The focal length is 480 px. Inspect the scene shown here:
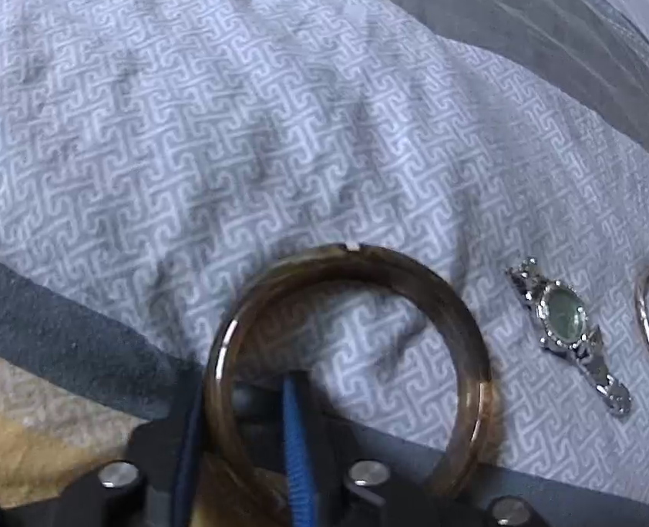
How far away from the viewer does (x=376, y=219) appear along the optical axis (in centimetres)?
13.5

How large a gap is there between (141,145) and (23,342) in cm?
6.3

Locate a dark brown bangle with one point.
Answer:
(452, 329)

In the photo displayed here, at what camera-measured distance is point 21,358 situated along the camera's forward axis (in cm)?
8.9

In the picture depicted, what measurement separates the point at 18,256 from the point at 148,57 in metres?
0.080

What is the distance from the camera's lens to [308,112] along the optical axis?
14.5cm

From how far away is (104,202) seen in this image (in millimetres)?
111

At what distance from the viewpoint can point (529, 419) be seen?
0.410ft

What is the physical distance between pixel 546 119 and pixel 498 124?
0.039 m

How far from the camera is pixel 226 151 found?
0.129 meters

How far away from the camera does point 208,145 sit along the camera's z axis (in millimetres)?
128

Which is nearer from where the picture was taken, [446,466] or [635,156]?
[446,466]

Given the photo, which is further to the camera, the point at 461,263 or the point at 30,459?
the point at 461,263

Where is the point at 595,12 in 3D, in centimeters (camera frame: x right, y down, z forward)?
(22.9, -19.7, 29.9)

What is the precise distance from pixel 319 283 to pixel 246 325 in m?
0.023

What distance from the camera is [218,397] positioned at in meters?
0.099

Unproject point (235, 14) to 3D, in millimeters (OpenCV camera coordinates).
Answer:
(-31, -94, 159)

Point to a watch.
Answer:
(563, 329)

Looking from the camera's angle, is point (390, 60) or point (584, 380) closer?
point (584, 380)
